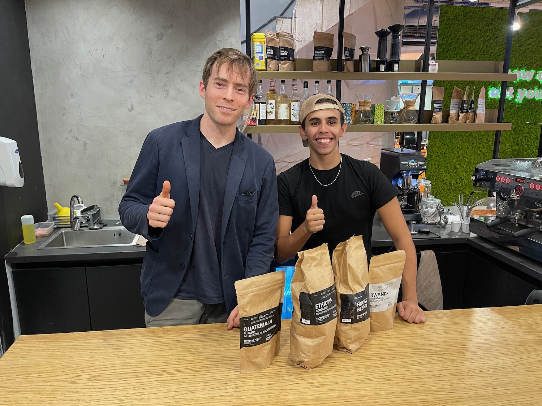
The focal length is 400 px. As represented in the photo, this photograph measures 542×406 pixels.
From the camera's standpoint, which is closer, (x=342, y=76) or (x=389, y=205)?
(x=389, y=205)

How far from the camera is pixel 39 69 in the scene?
9.76 ft

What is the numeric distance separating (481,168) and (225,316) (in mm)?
2046

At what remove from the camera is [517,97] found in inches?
230

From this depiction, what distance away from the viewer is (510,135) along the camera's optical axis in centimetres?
592

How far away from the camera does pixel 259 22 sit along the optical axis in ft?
11.7

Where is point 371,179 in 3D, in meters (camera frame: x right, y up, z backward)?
(0.48, 0.11, -1.87)

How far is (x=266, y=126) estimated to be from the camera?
2922mm

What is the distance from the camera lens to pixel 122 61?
306 cm

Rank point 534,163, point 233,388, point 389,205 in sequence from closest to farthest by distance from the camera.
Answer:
point 233,388, point 389,205, point 534,163

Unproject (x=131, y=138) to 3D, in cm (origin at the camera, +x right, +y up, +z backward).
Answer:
(-111, 52, -317)

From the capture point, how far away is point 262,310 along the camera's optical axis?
1.08 meters

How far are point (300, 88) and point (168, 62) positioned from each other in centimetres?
141

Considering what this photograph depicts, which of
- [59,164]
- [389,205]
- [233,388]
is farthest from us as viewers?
[59,164]

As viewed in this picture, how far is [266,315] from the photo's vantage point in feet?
3.58

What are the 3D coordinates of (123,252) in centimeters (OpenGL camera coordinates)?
(-92, -31, -247)

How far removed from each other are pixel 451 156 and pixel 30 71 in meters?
5.17

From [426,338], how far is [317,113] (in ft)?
3.29

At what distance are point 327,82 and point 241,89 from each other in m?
1.84

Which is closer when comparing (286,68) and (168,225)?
(168,225)

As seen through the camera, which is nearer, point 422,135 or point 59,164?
point 59,164

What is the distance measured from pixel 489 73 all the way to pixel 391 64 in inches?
35.2

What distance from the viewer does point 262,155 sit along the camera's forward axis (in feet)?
5.39
